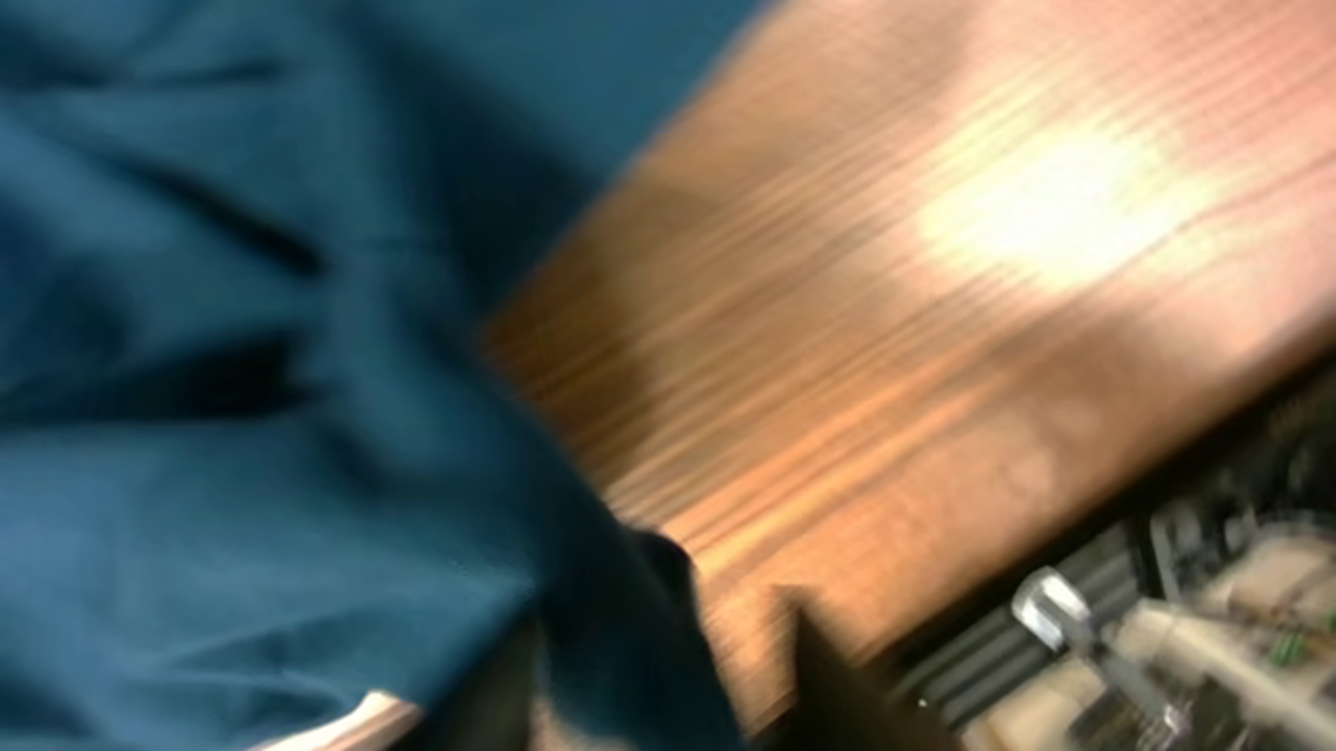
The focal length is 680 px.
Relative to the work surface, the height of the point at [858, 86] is 0.000 m.
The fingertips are 0.144 m off the work surface.
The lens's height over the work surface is 0.219 m.
